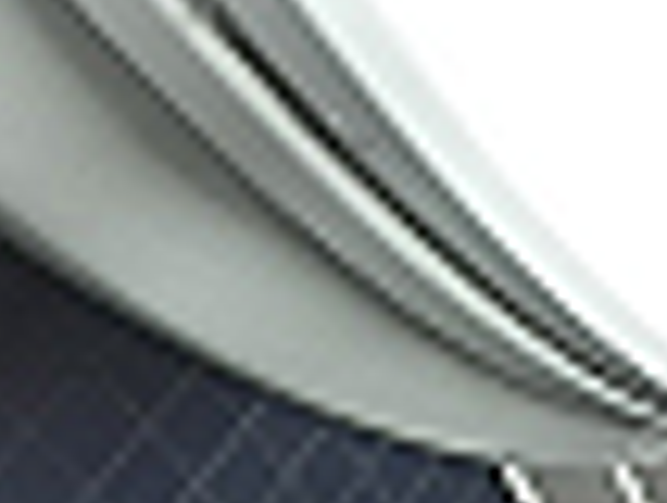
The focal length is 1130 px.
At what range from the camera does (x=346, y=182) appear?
164 mm

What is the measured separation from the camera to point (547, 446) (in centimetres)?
26.3

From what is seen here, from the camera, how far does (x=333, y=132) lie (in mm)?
161

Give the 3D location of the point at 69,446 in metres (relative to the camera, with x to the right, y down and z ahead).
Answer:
(-0.144, 0.108, 0.634)

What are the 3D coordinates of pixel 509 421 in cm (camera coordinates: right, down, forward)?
(3.9, 3.8, 24.7)

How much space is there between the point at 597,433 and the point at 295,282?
0.094 metres

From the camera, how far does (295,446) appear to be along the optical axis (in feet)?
2.439

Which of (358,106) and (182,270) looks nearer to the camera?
(358,106)

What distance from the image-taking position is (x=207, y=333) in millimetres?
219

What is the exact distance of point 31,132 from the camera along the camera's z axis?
18.5cm

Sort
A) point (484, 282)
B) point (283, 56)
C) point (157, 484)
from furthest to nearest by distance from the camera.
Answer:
1. point (157, 484)
2. point (484, 282)
3. point (283, 56)

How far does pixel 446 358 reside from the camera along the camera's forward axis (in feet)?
0.713

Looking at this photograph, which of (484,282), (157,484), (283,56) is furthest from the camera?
(157,484)

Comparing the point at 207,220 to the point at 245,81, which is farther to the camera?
the point at 207,220

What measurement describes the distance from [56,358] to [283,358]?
435 mm

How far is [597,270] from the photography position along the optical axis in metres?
0.177

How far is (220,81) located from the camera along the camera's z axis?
155mm

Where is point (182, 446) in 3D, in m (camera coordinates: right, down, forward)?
(-0.089, 0.117, 0.683)

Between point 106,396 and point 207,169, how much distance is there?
492 millimetres

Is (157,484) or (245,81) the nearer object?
(245,81)

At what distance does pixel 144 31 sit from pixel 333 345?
8.4cm

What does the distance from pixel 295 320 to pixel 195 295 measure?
1.9cm
